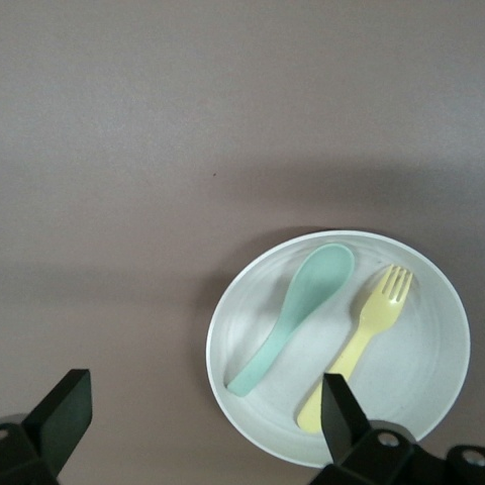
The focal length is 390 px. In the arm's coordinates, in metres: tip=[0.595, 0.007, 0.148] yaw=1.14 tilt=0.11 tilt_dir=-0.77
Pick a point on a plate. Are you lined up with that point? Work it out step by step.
Plate: pixel (425, 369)
Spot straight below the gripper: (224, 296)
Offset right in the image ≈ 0.164 m
Offset up in the image ≈ -0.070 m
Image right, in the arm's axes = (cos(yaw), sin(yaw)) = (cos(1.14), sin(1.14)) = (0.418, 0.909)
Image up, in the arm's axes = (-sin(yaw), cos(yaw)) = (-0.909, 0.418)
Move = offset right × image right + offset up × image up = 0.164 × (0.418, 0.909) + (-0.070) × (-0.909, 0.418) = (0.132, 0.120) m
Target = tip + move = (0.595, 0.007) + (0.132, 0.120) = (0.727, 0.127) m
Length of the move = √(0.132² + 0.120²) = 0.178 m
Lined up (within 0.02 m)? 0.178 ≥ 0.02, so no
